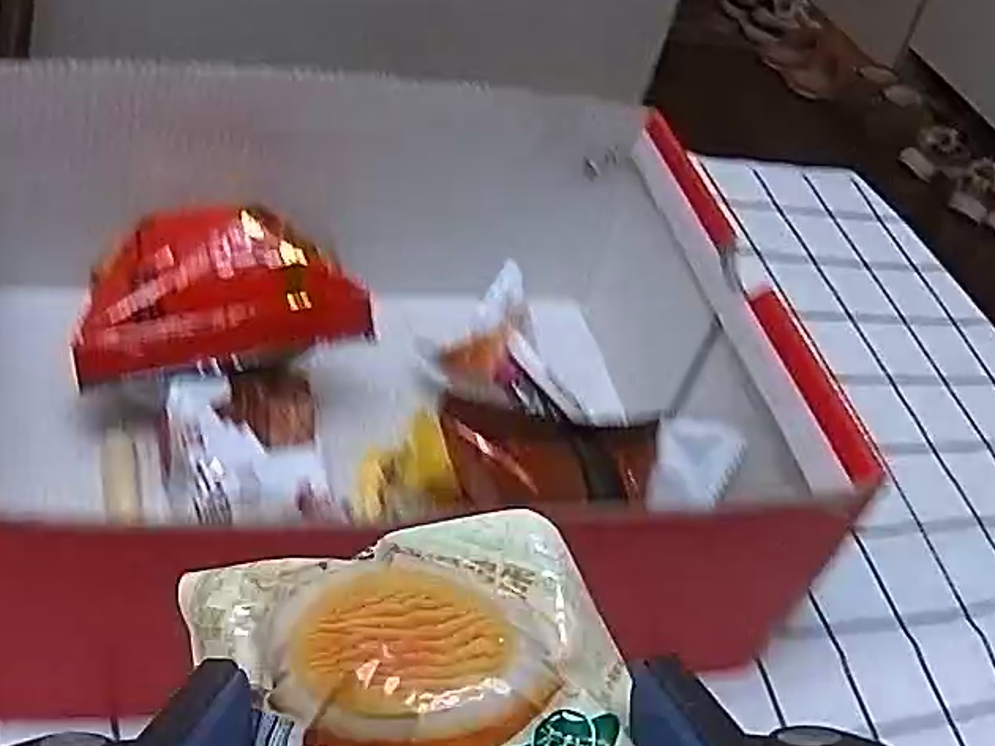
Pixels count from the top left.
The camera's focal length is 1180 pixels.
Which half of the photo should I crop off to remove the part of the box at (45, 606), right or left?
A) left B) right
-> A)
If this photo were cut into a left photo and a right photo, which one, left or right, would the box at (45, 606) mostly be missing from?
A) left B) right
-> B)
